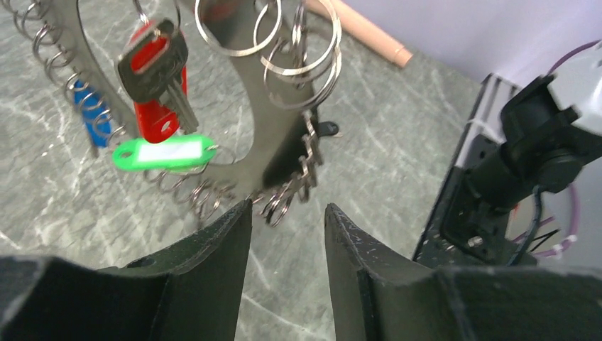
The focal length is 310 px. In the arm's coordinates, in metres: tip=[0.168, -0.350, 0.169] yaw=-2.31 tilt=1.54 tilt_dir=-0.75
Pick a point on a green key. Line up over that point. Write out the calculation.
Green key: at (136, 155)
Spot straight below the gripper: (255, 296)
Gap right in the image ≈ -0.074 m
Gap up in the image ≈ 0.018 m
Image right, in the arm's axes = (cos(yaw), sin(yaw)) = (cos(-2.31), sin(-2.31)) = (-0.674, -0.739)
Image up, in the arm's axes = (-sin(yaw), cos(yaw)) = (0.739, -0.674)
Move = gap right × image right + gap up × image up = -0.074 × (-0.674, -0.739) + 0.018 × (0.739, -0.674) = (0.063, 0.043) m
Target = tip + move = (0.168, -0.350) + (0.063, 0.043) = (0.231, -0.307) m
Length of the move = √(0.063² + 0.043²) = 0.076 m
Lined up to begin with (within 0.02 m)? 0.076 ≥ 0.02, so no
